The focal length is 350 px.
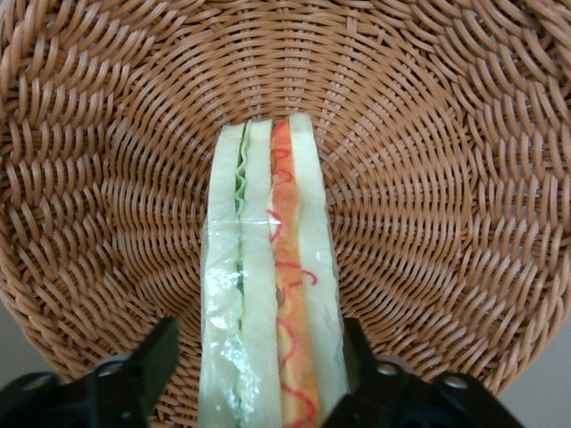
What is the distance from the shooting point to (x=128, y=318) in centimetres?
21.0

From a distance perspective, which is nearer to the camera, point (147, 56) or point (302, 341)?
point (302, 341)

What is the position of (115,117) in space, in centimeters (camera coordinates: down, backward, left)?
(-5.7, -19.2, 9.6)

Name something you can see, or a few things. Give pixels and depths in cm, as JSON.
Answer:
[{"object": "sandwich", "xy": [268, 294], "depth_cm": 12.7}]

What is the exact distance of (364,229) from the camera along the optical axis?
20.7cm

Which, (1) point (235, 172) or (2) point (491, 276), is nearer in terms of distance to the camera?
(1) point (235, 172)

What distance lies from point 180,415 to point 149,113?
0.174 meters

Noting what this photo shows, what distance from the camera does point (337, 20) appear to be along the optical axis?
0.177 meters

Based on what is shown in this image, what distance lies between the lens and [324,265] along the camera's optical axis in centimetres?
13.4

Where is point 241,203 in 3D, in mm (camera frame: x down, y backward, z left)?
(-6, -143, 19)

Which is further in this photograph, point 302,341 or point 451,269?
point 451,269

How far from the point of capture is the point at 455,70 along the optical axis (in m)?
0.177

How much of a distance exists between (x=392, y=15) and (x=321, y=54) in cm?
3.9

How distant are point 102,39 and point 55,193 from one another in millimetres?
82

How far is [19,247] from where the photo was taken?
17.3 cm

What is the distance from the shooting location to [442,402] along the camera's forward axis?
9.7 cm

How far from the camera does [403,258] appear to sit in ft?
0.686

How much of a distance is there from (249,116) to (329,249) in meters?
0.095
